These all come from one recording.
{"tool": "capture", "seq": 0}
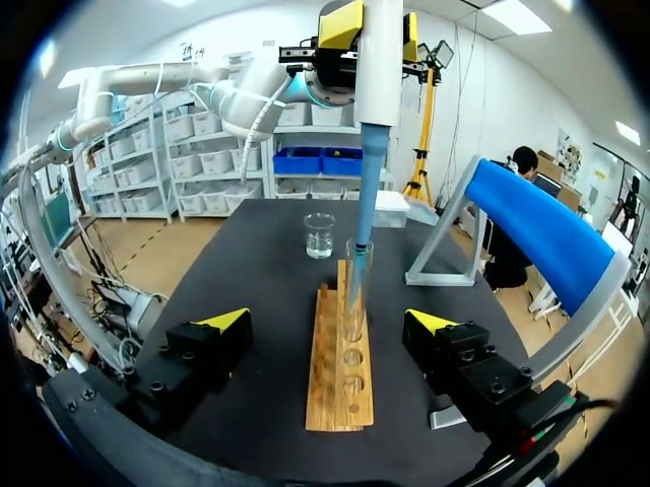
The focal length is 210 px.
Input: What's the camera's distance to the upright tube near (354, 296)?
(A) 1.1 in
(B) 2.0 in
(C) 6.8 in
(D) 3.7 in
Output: (C) 6.8 in
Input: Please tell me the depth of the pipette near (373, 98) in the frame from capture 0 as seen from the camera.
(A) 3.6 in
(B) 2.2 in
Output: (A) 3.6 in
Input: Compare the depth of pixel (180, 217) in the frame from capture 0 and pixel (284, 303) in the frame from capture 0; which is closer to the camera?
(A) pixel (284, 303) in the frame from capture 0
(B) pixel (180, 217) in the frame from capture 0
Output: (A) pixel (284, 303) in the frame from capture 0
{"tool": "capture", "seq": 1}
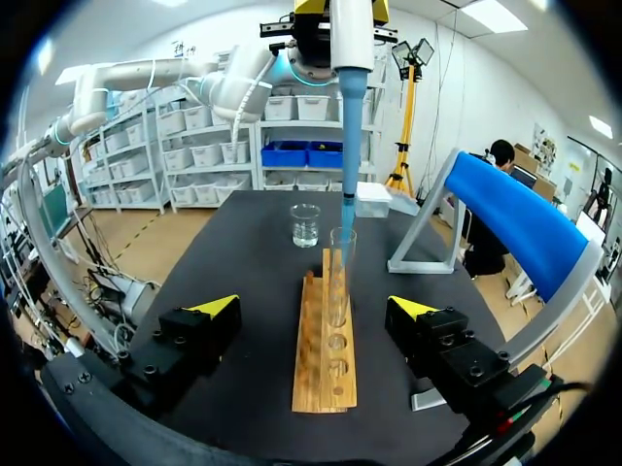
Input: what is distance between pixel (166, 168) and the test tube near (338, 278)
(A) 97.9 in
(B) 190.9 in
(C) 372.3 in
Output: (A) 97.9 in
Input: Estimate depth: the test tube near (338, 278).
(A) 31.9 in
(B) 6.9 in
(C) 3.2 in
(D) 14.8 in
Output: (B) 6.9 in
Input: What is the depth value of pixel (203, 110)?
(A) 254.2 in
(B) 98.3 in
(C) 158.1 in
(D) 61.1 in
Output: (D) 61.1 in
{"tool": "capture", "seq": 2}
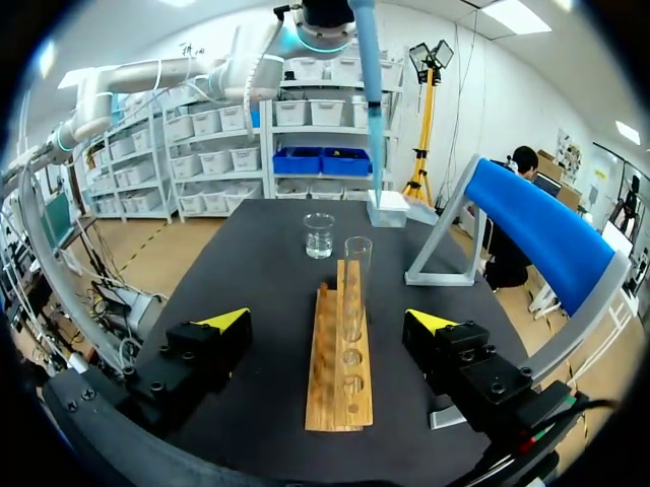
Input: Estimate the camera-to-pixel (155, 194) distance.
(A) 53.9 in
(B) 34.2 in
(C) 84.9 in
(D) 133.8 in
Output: (C) 84.9 in
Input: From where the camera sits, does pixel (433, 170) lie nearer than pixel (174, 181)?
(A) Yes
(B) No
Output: (B) No
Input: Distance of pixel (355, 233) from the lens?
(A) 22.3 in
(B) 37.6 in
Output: (A) 22.3 in
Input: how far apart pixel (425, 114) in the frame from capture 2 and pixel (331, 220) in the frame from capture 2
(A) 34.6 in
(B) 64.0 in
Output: (B) 64.0 in
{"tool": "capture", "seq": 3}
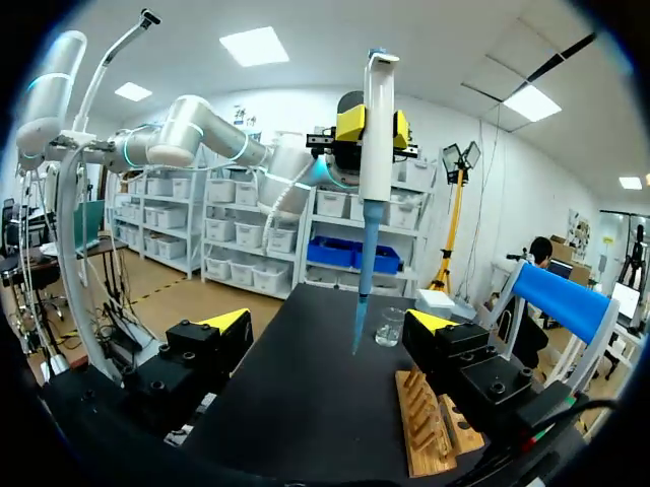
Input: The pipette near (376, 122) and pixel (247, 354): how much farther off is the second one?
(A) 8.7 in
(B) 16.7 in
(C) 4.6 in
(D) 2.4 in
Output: (A) 8.7 in
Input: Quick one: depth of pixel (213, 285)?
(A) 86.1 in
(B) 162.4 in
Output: (A) 86.1 in
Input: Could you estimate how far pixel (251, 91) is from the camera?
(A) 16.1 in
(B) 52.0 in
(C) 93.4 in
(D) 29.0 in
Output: (C) 93.4 in
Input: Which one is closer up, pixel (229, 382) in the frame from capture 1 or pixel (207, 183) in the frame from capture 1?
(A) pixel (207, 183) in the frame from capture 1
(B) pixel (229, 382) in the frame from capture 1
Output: (B) pixel (229, 382) in the frame from capture 1
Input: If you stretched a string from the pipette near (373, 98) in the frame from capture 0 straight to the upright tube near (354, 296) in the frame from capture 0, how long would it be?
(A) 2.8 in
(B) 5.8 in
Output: (B) 5.8 in
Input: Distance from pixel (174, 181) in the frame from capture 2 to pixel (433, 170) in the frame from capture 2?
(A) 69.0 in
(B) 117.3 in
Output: (B) 117.3 in
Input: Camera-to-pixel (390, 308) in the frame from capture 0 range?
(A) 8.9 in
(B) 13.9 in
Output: (B) 13.9 in
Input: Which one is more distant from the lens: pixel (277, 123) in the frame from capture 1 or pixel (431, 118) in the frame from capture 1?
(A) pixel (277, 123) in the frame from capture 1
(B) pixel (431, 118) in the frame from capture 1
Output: (B) pixel (431, 118) in the frame from capture 1
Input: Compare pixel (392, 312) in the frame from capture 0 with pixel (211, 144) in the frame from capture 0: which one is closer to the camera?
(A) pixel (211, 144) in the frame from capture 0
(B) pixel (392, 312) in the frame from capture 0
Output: (B) pixel (392, 312) in the frame from capture 0
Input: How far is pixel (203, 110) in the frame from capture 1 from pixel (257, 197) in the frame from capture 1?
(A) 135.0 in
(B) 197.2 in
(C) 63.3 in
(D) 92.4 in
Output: (C) 63.3 in
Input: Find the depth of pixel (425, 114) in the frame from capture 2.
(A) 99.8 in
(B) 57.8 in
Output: (B) 57.8 in
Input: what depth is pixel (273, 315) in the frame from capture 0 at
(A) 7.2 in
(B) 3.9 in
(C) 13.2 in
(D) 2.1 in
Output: (C) 13.2 in
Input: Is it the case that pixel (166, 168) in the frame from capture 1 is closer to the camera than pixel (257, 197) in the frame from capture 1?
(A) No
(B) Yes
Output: (A) No
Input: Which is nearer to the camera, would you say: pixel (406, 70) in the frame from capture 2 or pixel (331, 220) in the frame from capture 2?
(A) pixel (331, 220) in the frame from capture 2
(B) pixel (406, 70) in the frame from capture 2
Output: (A) pixel (331, 220) in the frame from capture 2
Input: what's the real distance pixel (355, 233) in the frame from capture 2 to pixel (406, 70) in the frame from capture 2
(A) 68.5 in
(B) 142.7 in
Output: (A) 68.5 in
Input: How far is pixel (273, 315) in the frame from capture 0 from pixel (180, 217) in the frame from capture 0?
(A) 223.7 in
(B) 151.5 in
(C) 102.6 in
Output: (C) 102.6 in
